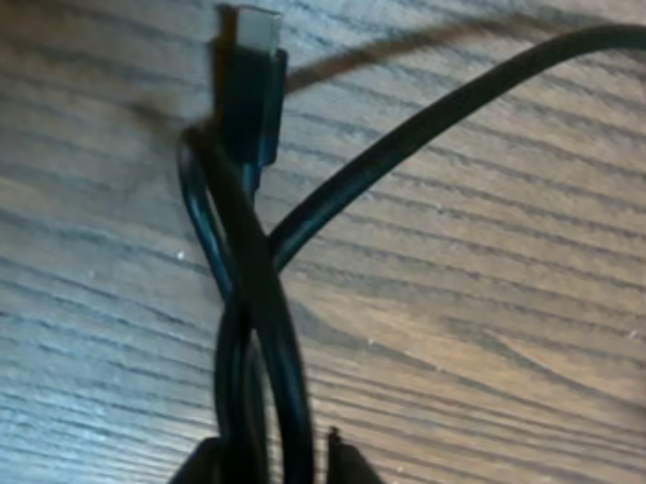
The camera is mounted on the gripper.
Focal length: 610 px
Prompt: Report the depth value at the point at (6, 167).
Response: It's roughly 11.4 cm from the lens.

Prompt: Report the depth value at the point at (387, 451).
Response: It's roughly 17.3 cm from the lens.

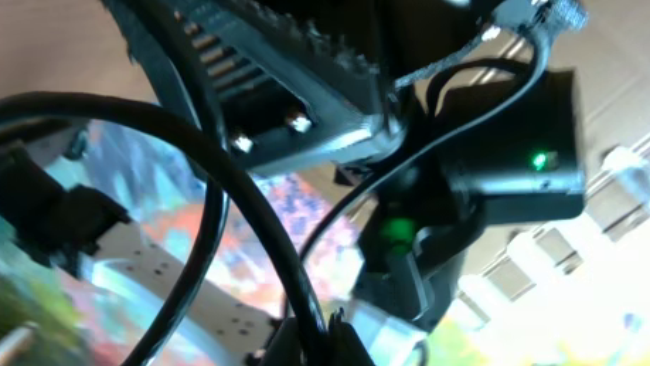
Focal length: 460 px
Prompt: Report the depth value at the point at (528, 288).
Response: It's roughly 102.8 cm from the lens.

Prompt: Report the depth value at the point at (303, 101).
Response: It's roughly 13.5 cm from the lens.

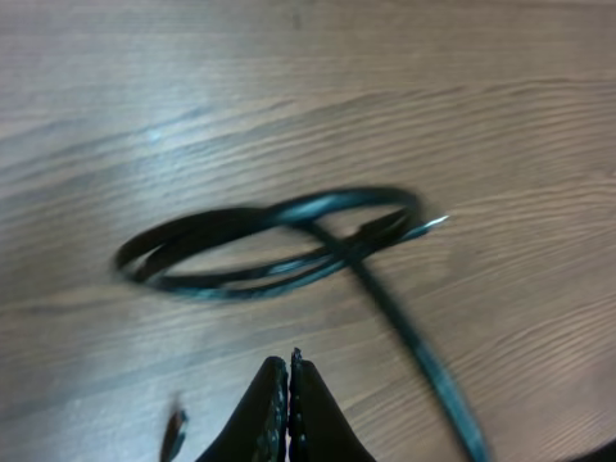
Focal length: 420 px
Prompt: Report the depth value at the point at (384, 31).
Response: It's roughly 38.9 cm from the lens.

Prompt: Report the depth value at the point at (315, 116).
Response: It's roughly 36.5 cm from the lens.

